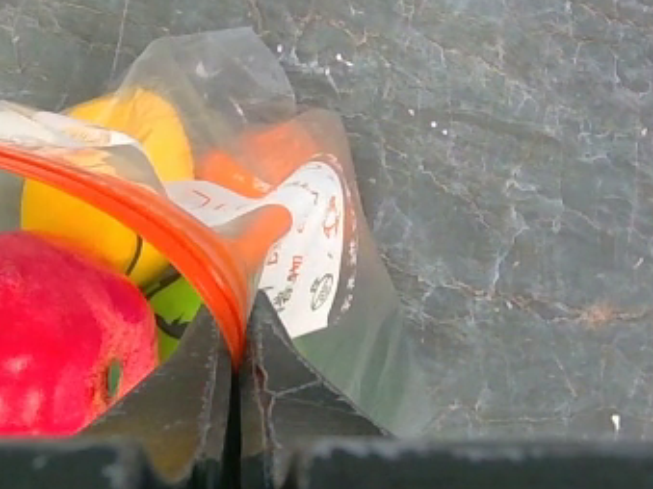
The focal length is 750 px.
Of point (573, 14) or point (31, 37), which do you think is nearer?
point (31, 37)

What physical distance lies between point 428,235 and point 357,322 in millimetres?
59

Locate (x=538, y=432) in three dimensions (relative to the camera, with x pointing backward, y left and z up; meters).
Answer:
(-0.407, -0.109, -0.097)

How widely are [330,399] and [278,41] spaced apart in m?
0.32

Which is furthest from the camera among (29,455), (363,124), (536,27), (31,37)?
(536,27)

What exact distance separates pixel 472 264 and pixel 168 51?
191 mm

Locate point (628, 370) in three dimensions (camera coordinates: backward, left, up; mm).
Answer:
(-421, -160, -67)

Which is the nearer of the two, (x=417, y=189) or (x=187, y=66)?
(x=187, y=66)

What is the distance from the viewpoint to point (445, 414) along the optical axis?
0.40 metres

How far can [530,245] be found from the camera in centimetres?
41.1

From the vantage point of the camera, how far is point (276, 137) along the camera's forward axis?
14.74 inches

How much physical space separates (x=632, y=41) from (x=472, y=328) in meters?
0.18

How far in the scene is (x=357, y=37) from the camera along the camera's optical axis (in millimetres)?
392

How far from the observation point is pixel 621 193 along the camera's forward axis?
16.72 inches

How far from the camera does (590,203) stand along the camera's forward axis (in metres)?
0.42

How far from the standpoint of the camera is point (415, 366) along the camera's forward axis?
393 millimetres

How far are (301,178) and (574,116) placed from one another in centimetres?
15.8

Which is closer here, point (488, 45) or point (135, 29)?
point (135, 29)

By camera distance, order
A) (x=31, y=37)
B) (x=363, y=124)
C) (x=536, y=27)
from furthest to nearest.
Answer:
(x=536, y=27), (x=363, y=124), (x=31, y=37)

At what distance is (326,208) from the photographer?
37.8 cm

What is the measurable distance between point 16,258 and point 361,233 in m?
0.20

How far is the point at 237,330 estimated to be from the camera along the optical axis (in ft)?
0.40

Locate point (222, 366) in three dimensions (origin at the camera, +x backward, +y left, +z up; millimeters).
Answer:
(-104, 15, -17)
